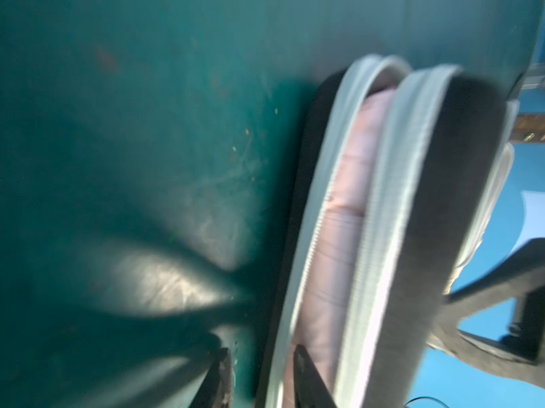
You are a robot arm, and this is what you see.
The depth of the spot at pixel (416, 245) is 7.6 cm.
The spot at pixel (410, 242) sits 7.6 cm from the camera.
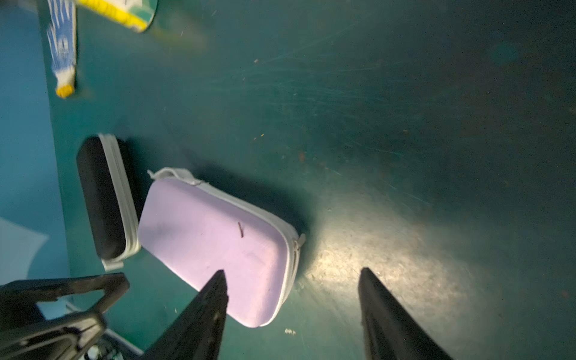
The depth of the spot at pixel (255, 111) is 20.1 cm.
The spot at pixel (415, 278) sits 14.5 cm from the camera.
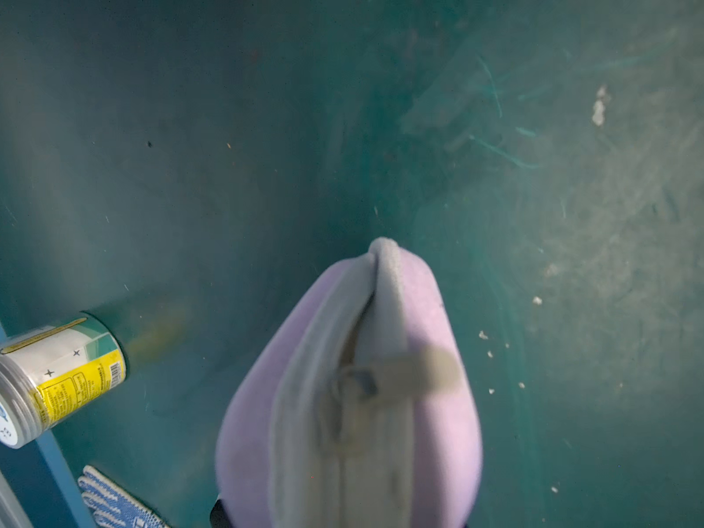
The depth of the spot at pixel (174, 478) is 33.9 cm.
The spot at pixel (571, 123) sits 12.8 cm from the camera.
